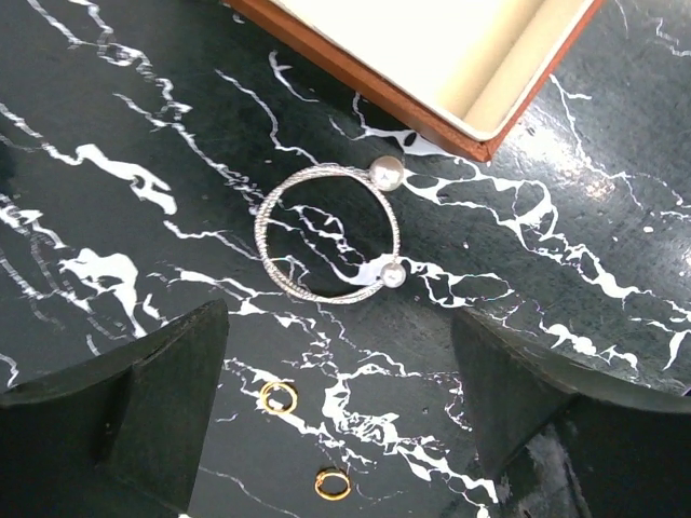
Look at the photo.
What's the 3D distance the spot at pixel column 379, row 344 to the spot at pixel column 334, row 273?
[a] 3 centimetres
[b] 2 centimetres
[c] 5 centimetres
Answer:
c
Is the spot at pixel column 635, row 192 nearer to the camera than the spot at pixel column 573, row 432, or the other way round?
[a] the spot at pixel column 635, row 192
[b] the spot at pixel column 573, row 432
Answer:
b
Please determine whether the spot at pixel column 518, row 395 is closer to the camera than the spot at pixel column 379, row 344.
[a] No
[b] Yes
Answer:
b
Can you tell me which is farther away, the spot at pixel column 334, row 273 or the spot at pixel column 102, row 384?
[a] the spot at pixel column 102, row 384
[b] the spot at pixel column 334, row 273
Answer:
b
Find the depth of the spot at pixel column 601, row 338.
[a] 22 centimetres
[b] 206 centimetres
[c] 97 centimetres
[d] 46 centimetres
Answer:
a
The spot at pixel column 601, row 338 to the spot at pixel column 635, row 192, how far?
[a] 7 centimetres
[b] 14 centimetres
[c] 4 centimetres
Answer:
a
